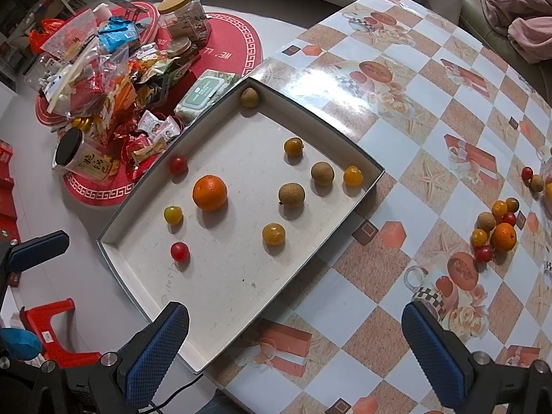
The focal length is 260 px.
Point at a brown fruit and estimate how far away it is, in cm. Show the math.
Pixel: (290, 195)
Opposite edges: (278, 195), (304, 195)
Apparent size = 304 − 278 = 26 px
Physical size ≈ 2.7 cm
Depth = focal length × physical size ÷ apparent size = 260 × 2.7 ÷ 26 = 27.0 cm
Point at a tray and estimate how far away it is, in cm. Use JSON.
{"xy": [230, 278], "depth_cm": 26.4}
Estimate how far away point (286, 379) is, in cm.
24.6
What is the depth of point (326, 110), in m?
0.301
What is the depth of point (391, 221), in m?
0.271
